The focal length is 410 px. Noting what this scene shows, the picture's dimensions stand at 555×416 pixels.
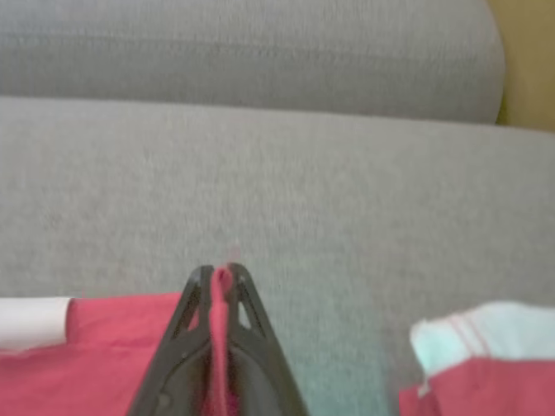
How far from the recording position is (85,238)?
0.518 feet

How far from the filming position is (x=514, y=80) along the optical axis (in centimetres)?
42.6

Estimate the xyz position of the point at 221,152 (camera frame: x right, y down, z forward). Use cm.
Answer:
(-2.9, -2.9, 21.4)

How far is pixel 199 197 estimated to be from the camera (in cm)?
18.6

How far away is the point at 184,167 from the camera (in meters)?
0.201

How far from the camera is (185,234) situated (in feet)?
0.555

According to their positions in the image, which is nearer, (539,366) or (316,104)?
(539,366)

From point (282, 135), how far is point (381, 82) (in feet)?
0.536

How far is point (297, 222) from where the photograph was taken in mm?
186

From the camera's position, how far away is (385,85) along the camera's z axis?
0.366 metres

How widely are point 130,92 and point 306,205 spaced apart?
0.225 meters

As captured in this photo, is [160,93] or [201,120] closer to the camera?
[201,120]

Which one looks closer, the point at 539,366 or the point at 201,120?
the point at 539,366

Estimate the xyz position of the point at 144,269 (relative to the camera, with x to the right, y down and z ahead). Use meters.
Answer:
(-0.052, 0.024, 0.153)

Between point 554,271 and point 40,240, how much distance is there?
0.221 m

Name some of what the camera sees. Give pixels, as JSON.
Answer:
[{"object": "white tag", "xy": [10, 323]}]

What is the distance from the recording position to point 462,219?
20.7 centimetres

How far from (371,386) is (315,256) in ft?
0.181
